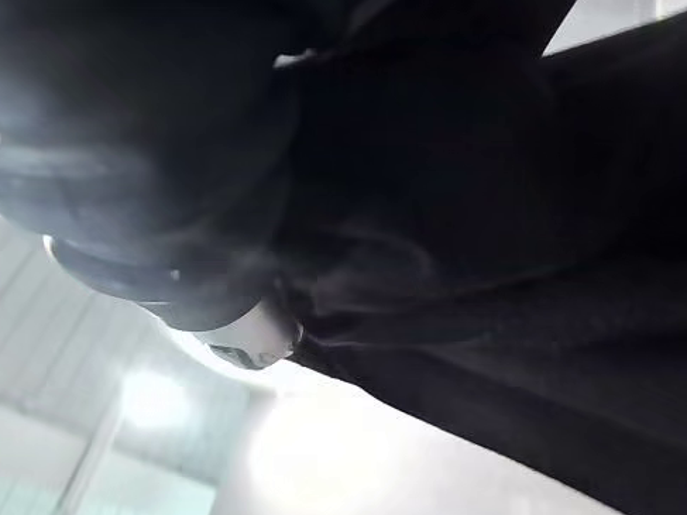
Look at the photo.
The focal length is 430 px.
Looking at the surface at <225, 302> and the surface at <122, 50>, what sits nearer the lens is the surface at <122, 50>.
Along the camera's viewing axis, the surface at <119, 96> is 4 centimetres out.
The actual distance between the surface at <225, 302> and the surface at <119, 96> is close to 4 centimetres.
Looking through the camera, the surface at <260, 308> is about 8 centimetres away.
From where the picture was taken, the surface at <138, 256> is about 6 centimetres away.
